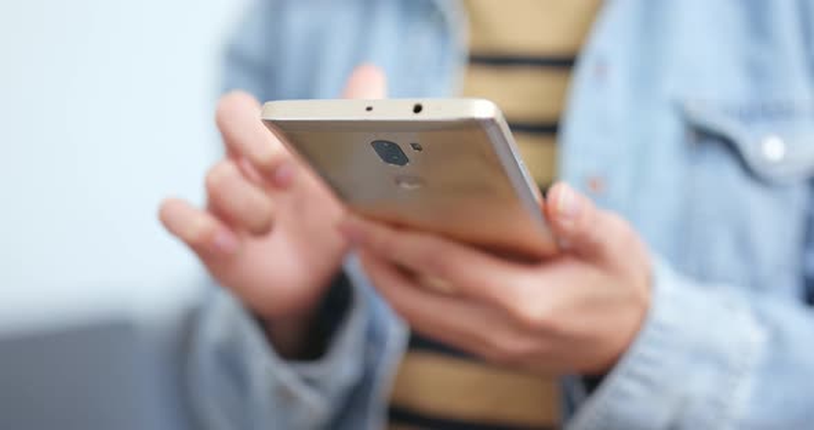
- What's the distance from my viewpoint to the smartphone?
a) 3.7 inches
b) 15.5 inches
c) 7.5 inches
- b
